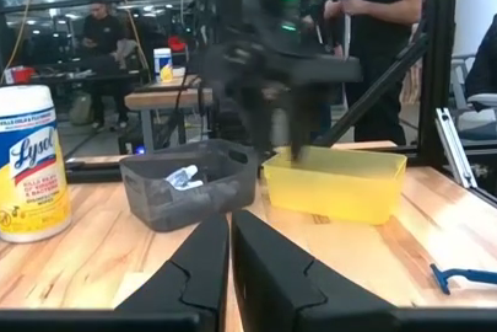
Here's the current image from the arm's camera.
Operator: To centre the white lid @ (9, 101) in view, should the wrist camera pan left or right?
Robot: Left
Operator: Which of the white lid or the yellow bin @ (341, 185) would be the wrong answer to 'which is smaller in real life?'
Robot: The yellow bin
Operator: When packing a bag, which of the white lid or the yellow bin @ (341, 185) is the bulkier item to fit in?
Robot: The yellow bin
Operator: Should the operator aim the camera further right or left to frame the white lid in the middle?
Robot: Left
